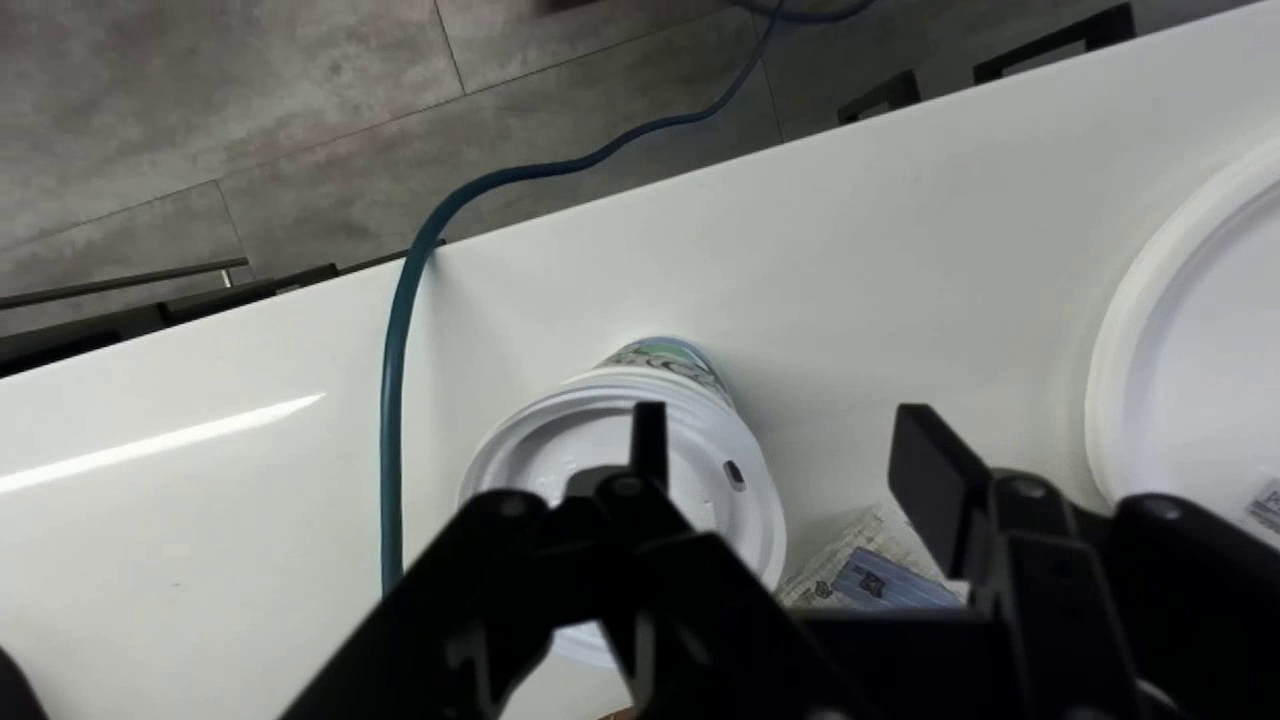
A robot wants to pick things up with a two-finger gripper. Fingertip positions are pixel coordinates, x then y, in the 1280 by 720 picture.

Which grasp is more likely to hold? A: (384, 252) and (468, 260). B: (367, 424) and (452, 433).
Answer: B

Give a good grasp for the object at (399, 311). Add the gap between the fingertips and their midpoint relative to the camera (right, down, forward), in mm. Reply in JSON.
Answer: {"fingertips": [[375, 401], [442, 406]], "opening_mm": 32, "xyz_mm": [-108, 19, 336]}

